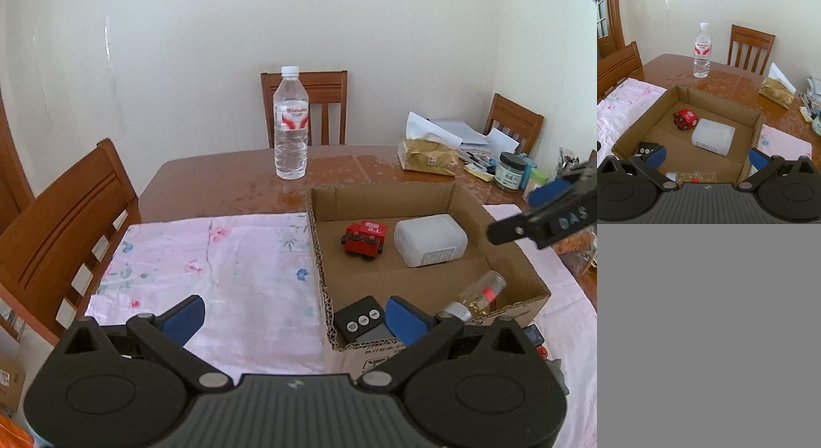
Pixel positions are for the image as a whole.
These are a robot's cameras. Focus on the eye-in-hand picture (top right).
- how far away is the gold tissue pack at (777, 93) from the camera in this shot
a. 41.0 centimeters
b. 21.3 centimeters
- a. 41.0 centimeters
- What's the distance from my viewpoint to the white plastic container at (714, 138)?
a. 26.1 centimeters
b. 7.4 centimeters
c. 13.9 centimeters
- a. 26.1 centimeters
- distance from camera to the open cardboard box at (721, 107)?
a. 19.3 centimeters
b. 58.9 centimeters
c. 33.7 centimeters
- c. 33.7 centimeters
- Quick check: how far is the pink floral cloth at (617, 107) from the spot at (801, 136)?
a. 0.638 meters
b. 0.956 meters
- a. 0.638 meters
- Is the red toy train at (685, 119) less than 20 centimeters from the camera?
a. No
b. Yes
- a. No
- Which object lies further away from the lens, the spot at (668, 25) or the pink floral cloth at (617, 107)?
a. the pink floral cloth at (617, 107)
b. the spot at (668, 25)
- b. the spot at (668, 25)
